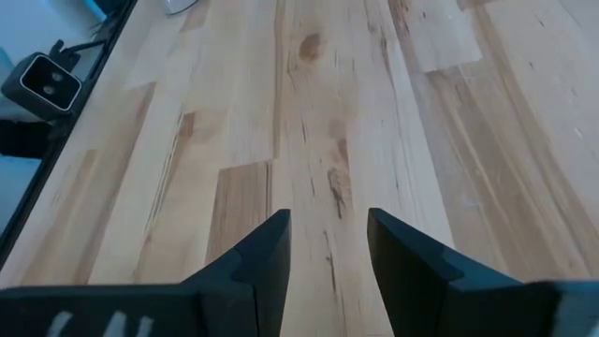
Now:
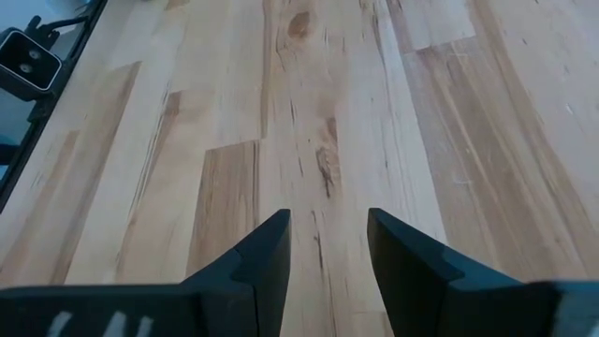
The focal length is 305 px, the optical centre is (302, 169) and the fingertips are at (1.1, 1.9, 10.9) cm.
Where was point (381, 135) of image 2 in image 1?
[391, 156]
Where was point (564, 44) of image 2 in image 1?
[570, 67]
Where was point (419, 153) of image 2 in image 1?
[429, 174]
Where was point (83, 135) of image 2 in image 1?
[101, 154]
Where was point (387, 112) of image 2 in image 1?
[397, 134]
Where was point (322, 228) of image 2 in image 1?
[334, 249]
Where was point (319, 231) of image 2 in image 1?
[331, 251]
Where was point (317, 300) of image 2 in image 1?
[330, 320]
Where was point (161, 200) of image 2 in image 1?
[176, 218]
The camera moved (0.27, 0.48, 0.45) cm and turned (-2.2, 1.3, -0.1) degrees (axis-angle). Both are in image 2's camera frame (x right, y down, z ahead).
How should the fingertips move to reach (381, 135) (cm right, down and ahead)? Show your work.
In image 1: (391, 156)
Lens distortion: small
Without the rotation = (391, 156) rotated by (2.2, -1.3, 0.1) degrees = (384, 145)
Parallax in y = 145 - 135 = 10 px
Pixels from centre = 145 - 169 = -24 px
Depth = (focal length * move down - pixels from centre * move ahead) / parallax = (305 * 0.48 - (-24) * 0.45) / 10 = (146.4 - (-10.8)) / 10 = 157.2 / 10 = 15.7 cm
Right of the camera = (x - centre x) * depth / focal length = (381 - 302) * 15.7 / 305 = 4.1 cm
Down from the camera = (y - centre y) * depth / focal length = (135 - 169) * 15.7 / 305 = -1.8 cm
From the fingertips = (right, down, depth) - fingertips = (4.1, -1.8, 15.7) - (1.1, 1.9, 10.9) = (3.0, -3.7, 4.8) cm
Between the fingers? no
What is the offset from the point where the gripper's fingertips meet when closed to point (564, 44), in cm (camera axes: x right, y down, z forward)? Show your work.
In image 1: (570, 67)
Lens distortion: small
Without the rotation = (570, 67) rotated by (2.2, -1.3, 0.1) degrees = (562, 56)
Parallax in y = 56 - 44 = 12 px
Pixels from centre = 56 - 169 = -113 px
Depth = (focal length * move down - pixels from centre * move ahead) / parallax = (305 * 0.48 - (-113) * 0.45) / 12 = (146.4 - (-50.85)) / 12 = 197.25 / 12 = 16.4 cm
Right of the camera ~ 14.3 cm
Down from the camera ~ -6.8 cm
From the fingertips = (right, down, depth) - fingertips = (14.3, -6.8, 16.4) - (1.1, 1.9, 10.9) = (13.2, -8.7, 5.5) cm
Between the fingers? no
